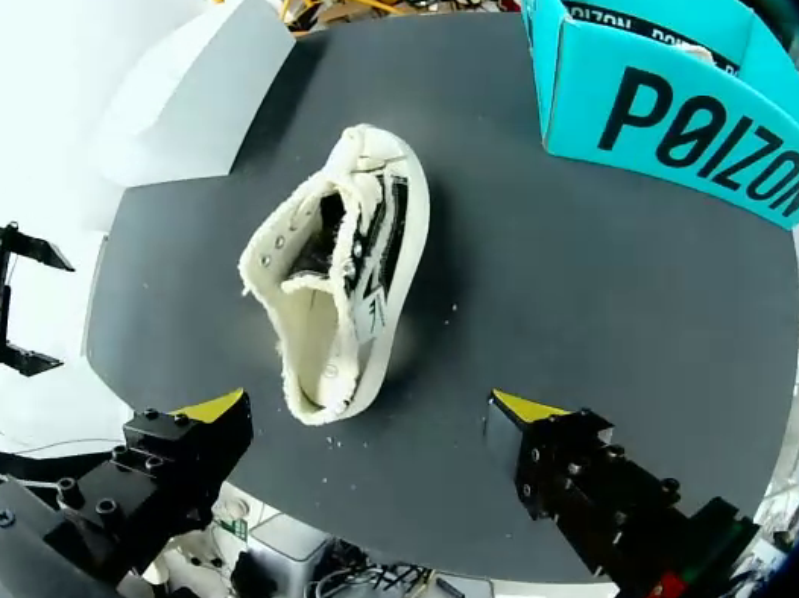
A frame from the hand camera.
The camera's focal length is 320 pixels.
Could a parallel gripper set to 2 inches close around the shoe at x=337, y=273? Nope
Pick the farther one: the white box at x=193, y=85 or the shoe at x=337, y=273. white box
